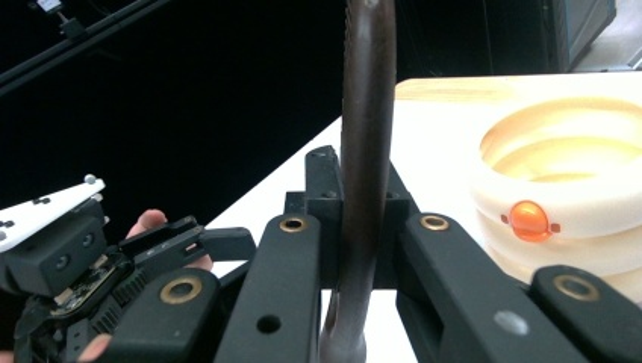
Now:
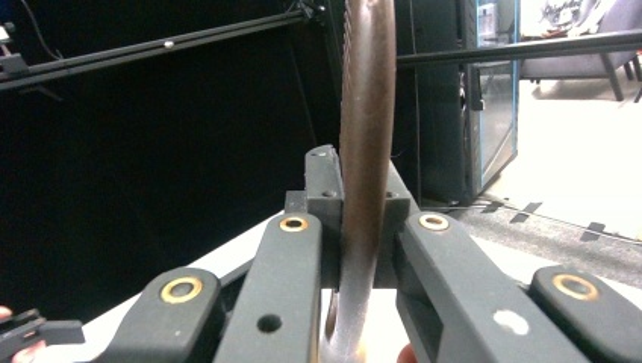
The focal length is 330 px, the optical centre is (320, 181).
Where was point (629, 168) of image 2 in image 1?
out of view
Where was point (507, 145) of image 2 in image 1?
[602, 6]
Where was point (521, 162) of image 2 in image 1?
[622, 24]
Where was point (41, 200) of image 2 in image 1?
[132, 156]
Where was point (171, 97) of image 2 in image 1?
[216, 33]
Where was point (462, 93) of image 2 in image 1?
out of view
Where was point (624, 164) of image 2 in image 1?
out of view
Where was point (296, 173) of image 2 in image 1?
hidden
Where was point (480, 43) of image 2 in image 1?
out of view
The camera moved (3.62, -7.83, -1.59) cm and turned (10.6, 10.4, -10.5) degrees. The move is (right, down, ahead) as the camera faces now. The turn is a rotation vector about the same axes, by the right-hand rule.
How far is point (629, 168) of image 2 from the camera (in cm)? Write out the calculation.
Same point in image 1: out of view, so can't triangulate
Depth by eye ≈ 167.4 cm
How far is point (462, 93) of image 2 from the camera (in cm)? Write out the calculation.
Same point in image 1: out of view, so can't triangulate
Depth by eye ≈ 139.8 cm
